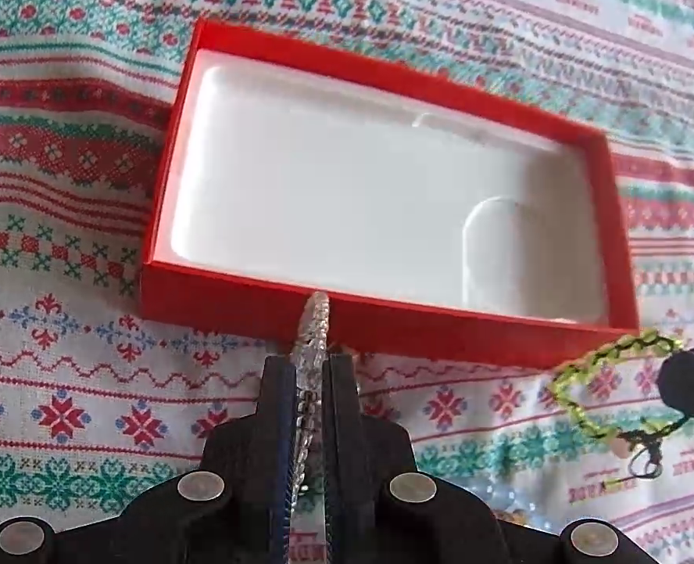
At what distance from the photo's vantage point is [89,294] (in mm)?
196

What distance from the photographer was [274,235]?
201mm

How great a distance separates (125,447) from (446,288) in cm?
13.1

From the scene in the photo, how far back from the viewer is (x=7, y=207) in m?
0.19

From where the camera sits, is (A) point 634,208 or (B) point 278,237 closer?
(B) point 278,237

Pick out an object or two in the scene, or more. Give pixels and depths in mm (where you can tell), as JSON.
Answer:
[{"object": "clear beaded bracelet", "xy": [315, 323]}, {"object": "open red box", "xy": [190, 126], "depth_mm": 195}]

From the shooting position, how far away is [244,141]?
206 mm

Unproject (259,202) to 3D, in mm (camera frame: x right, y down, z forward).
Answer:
(-32, -28, 202)

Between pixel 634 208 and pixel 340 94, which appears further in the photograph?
pixel 634 208

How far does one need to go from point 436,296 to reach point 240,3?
17.5 centimetres

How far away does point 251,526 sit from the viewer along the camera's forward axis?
7.7cm

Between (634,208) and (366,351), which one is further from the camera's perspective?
(634,208)

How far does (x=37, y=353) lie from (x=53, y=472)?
0.04 meters

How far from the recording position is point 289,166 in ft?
0.69

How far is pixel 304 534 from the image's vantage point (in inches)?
7.97

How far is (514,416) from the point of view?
0.827 feet

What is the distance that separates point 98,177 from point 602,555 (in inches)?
8.49

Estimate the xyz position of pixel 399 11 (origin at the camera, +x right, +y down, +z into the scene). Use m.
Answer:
(0.031, -0.150, 0.293)
